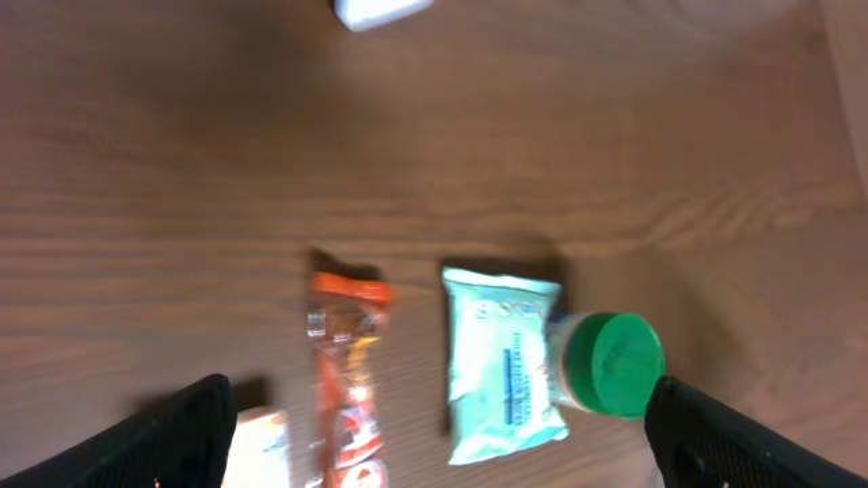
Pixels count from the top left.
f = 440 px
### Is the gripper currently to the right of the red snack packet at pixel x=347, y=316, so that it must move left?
Yes

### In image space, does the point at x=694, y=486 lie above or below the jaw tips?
Below

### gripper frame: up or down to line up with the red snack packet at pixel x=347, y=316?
Down

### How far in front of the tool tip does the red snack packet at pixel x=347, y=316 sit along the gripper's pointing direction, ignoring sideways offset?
14.2 centimetres

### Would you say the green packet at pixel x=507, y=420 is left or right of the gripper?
Right

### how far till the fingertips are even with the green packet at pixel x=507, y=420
14.1 centimetres

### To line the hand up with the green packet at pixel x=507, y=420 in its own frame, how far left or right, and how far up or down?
4.8 centimetres to the right and 16.3 centimetres down

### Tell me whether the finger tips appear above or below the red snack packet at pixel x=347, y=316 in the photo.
Below

